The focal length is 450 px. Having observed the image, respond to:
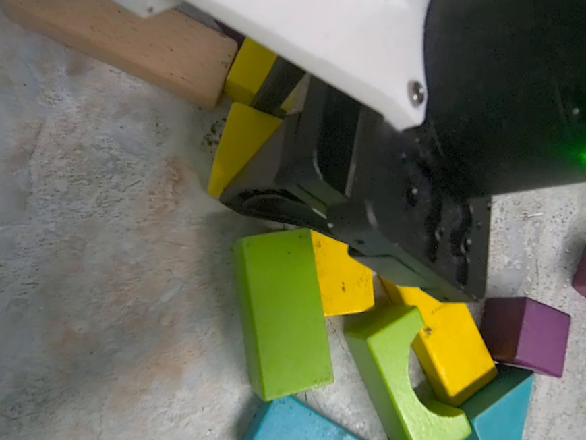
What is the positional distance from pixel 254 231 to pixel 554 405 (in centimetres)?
18.5

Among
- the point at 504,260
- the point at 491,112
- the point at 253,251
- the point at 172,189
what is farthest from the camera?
the point at 504,260

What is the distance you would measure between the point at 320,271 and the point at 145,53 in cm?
11.4

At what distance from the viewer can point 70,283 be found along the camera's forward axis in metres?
0.192

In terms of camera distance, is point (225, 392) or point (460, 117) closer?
point (460, 117)

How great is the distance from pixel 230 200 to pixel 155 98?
6.2cm

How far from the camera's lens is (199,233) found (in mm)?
207

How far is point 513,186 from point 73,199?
169 mm

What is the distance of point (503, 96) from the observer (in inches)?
3.89

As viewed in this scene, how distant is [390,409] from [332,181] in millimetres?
128

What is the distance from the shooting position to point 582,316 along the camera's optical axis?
250 millimetres

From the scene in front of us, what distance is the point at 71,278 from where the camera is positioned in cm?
19.2

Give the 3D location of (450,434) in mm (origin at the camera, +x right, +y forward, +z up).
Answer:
(68, 191, -87)

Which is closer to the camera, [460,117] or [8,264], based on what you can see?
[460,117]

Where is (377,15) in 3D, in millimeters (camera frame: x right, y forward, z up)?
(19, 101, 43)

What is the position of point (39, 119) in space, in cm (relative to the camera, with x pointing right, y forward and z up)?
(-10.4, 19.8, 3.9)

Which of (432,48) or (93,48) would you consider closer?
(432,48)

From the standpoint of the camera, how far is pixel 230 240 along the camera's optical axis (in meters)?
0.210

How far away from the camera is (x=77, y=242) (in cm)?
19.5

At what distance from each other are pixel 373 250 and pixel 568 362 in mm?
195

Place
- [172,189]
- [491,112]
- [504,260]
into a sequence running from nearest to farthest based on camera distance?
[491,112] < [172,189] < [504,260]

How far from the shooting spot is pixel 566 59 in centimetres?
8.8

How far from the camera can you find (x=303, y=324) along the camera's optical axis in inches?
7.16
